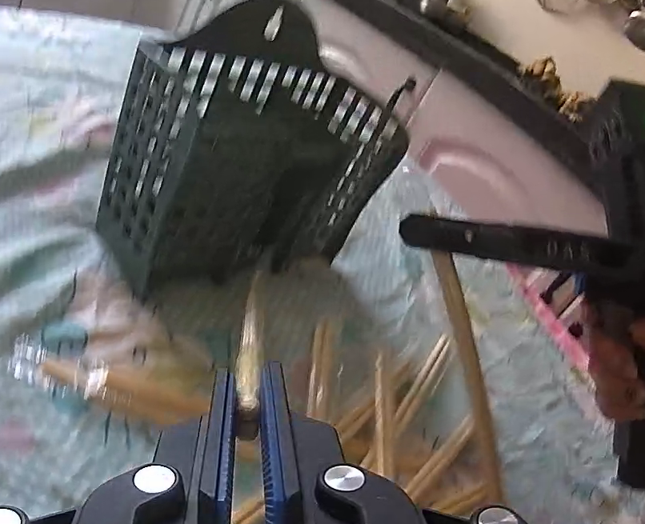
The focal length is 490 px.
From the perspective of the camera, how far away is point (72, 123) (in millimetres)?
345

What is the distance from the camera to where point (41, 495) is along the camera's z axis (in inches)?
5.99

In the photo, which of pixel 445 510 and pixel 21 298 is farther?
pixel 445 510

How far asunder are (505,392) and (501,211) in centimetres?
38.0

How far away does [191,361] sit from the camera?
0.798ft

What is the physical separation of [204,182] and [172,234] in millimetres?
36

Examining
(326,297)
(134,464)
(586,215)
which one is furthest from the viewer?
(586,215)

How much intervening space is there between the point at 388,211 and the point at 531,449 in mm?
272

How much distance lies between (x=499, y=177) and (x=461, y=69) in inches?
6.85

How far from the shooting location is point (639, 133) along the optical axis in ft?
0.639

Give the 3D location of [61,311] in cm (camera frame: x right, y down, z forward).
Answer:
(-12.8, 2.5, 21.9)

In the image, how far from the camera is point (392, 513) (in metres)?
0.069

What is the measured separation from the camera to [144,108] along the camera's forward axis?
227mm

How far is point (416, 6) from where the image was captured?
118.6 cm

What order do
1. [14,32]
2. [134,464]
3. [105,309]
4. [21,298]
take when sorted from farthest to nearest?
1. [14,32]
2. [105,309]
3. [21,298]
4. [134,464]

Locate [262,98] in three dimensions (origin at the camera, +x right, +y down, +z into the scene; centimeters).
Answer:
(-3.7, -10.8, 31.2)

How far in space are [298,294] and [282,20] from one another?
0.585 ft

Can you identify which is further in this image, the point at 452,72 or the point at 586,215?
the point at 452,72

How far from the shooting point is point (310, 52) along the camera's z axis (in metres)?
0.311

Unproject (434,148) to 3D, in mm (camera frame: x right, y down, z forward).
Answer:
(183, -179, 762)

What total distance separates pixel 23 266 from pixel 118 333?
6.4 cm

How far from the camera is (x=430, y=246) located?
0.259 metres

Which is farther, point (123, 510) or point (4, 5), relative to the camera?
point (4, 5)
